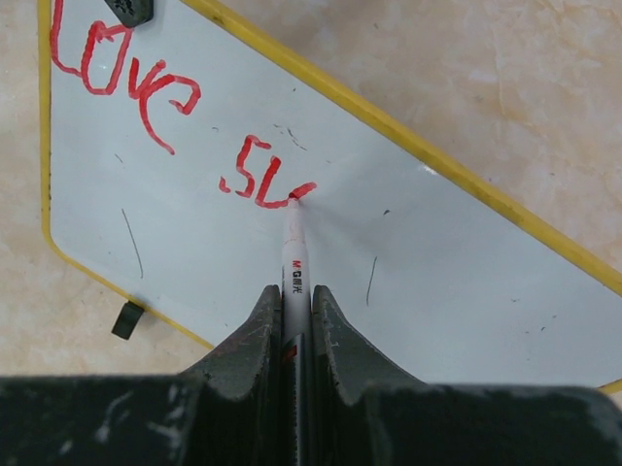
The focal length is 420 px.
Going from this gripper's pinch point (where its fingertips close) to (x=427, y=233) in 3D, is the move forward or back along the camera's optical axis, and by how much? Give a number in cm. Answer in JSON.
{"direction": "forward", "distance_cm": 2.6}

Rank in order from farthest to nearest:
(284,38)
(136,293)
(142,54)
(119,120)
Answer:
(284,38) → (136,293) → (119,120) → (142,54)

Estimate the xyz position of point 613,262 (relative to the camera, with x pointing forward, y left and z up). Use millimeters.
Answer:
(350, -256, -25)

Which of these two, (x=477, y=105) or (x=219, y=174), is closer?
(x=219, y=174)

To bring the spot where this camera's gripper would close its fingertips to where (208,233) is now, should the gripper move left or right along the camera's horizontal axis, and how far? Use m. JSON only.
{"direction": "left", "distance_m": 0.052}

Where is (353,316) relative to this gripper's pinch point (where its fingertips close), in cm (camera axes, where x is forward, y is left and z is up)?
(7.7, -2.6, -2.4)

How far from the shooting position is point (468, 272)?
0.18m

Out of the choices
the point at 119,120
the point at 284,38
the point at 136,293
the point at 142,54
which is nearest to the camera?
the point at 142,54

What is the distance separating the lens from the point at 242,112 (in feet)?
0.56

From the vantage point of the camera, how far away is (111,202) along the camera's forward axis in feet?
0.78

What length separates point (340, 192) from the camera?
0.583 ft

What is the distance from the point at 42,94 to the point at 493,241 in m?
0.22

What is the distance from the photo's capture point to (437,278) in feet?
0.61

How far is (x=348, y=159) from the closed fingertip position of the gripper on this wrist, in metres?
0.06

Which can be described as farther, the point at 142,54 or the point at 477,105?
the point at 477,105

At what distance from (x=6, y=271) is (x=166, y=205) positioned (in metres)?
0.17

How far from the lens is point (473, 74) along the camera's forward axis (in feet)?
1.11

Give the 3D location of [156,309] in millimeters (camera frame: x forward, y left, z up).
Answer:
(296, 109, -54)

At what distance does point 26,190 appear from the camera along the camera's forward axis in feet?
1.01

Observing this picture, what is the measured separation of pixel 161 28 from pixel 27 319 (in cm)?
25.7

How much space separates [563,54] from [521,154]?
92mm

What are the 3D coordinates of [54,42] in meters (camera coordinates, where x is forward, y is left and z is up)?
(0.177, 0.108, 0.081)

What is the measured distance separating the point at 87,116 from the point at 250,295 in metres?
0.12

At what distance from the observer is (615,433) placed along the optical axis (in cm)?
3.1

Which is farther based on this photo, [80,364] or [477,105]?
[477,105]

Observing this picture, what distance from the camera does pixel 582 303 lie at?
16.8cm

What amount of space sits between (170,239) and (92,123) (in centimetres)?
7.4
